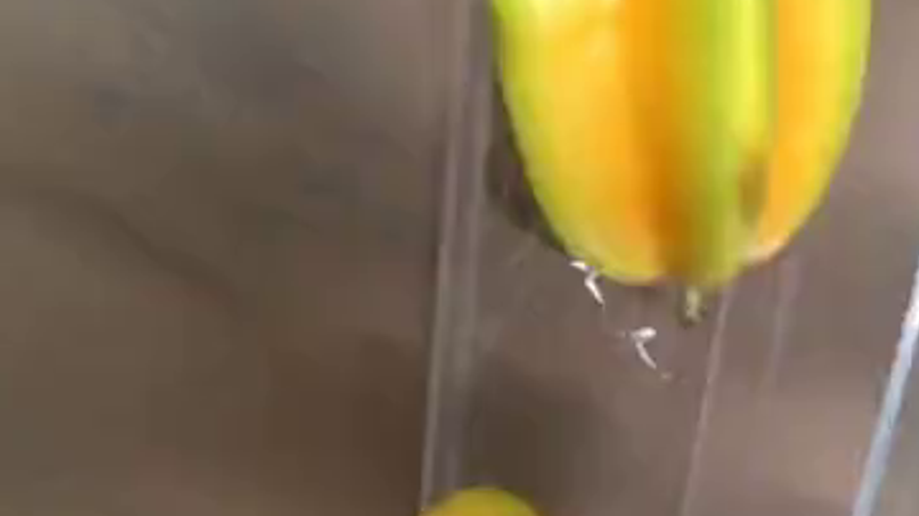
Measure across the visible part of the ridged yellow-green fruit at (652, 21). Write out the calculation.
Actual size ~ 6.8 cm
Edges: (496, 21), (869, 21)
Size in the image = 869 - 496 = 373 px
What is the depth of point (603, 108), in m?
0.173
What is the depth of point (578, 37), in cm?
16.7
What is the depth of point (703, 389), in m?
0.261
